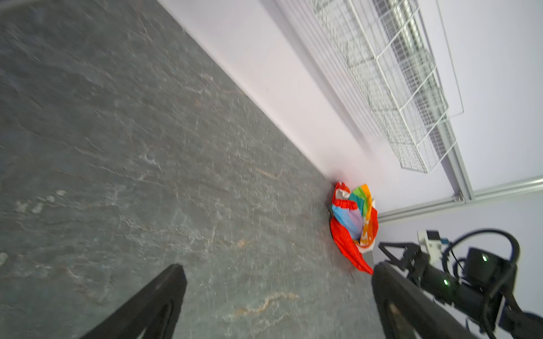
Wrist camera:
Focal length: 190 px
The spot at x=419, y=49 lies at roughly 16 inches from the camera.
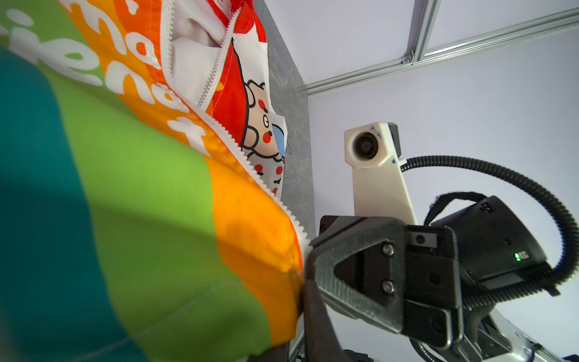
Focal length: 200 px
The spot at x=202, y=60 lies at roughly 7 inches from the camera.
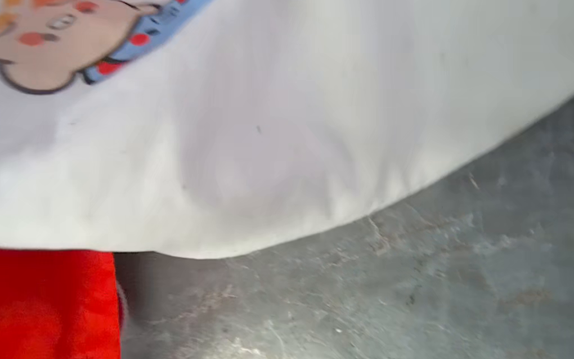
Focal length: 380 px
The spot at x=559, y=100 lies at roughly 8 inches from the camera.
